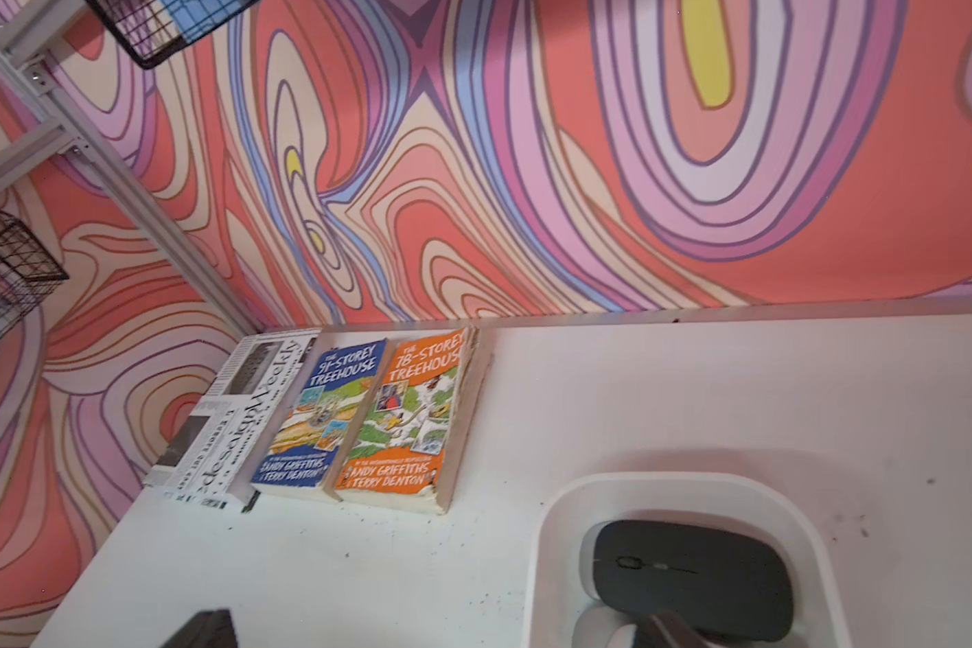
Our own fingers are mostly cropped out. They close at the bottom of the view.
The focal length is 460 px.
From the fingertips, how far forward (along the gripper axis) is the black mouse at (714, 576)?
Roughly 140 mm.
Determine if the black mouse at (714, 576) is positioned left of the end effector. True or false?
False.
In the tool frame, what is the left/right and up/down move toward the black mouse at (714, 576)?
164 mm to the right, 139 mm down.
